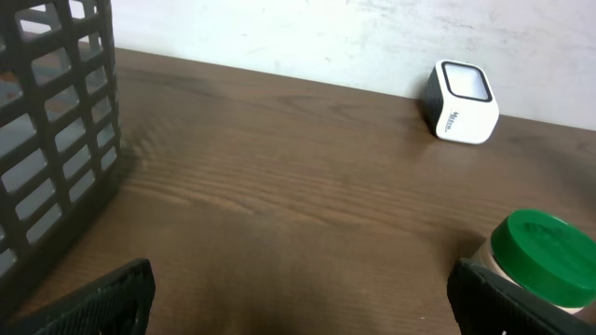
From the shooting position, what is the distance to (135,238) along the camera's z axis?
0.805ft

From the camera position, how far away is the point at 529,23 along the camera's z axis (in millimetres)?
490

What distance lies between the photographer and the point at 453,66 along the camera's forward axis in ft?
1.589

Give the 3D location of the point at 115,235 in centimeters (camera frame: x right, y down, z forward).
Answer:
(-15.0, 5.6, 24.3)

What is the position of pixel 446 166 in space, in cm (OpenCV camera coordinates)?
(19.8, -0.1, 40.8)

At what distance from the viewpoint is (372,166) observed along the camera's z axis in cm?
38.0

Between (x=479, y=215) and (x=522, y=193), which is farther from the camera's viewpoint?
(x=522, y=193)

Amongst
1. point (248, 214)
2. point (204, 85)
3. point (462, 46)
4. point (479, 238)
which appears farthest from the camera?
point (462, 46)

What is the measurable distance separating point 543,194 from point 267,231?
14.67 inches

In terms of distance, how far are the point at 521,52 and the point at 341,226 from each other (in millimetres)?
483

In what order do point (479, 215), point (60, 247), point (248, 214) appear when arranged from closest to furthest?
point (60, 247) → point (248, 214) → point (479, 215)

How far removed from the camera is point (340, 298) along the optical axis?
0.236 meters

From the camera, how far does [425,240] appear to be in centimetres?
29.7

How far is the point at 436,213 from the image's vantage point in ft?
1.084

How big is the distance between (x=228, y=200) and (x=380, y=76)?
1.286 ft

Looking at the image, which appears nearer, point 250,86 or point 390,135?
point 390,135

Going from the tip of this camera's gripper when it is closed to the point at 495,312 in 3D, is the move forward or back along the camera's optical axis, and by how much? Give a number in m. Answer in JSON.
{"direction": "back", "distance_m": 0.022}

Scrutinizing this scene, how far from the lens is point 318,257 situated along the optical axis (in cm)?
26.2

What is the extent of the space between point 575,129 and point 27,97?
0.808 m

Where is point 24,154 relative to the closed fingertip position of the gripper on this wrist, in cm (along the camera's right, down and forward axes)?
(-14.2, -4.0, 6.0)

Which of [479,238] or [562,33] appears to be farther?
[562,33]

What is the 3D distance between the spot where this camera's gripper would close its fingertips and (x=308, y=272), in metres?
0.162

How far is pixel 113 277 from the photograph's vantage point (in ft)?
0.254

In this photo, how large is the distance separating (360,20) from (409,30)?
0.084 meters

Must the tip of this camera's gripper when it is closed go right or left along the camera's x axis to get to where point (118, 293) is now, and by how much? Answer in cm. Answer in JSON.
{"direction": "left", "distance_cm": 4.6}

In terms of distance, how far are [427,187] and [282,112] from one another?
225 millimetres

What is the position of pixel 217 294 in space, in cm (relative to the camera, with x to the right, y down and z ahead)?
(-6.1, 9.4, 22.1)
